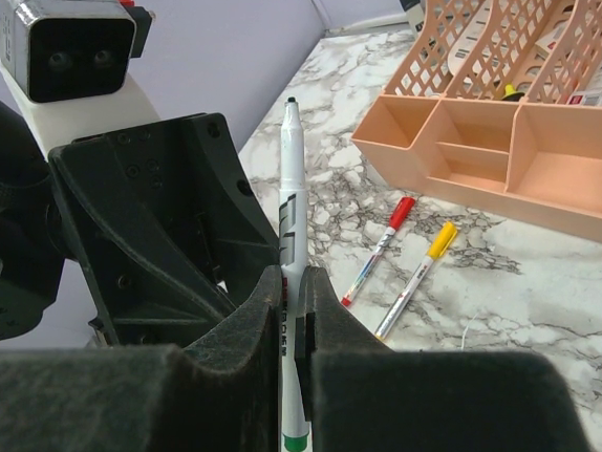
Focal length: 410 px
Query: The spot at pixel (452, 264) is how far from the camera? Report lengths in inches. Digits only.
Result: 15.5
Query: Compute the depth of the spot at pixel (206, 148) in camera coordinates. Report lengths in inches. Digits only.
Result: 7.9
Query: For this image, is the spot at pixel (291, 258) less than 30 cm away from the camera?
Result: yes
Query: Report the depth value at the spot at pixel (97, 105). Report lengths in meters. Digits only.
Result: 0.188
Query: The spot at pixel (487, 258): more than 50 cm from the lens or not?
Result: no
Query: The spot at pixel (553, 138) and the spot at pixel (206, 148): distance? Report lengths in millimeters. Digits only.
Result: 300
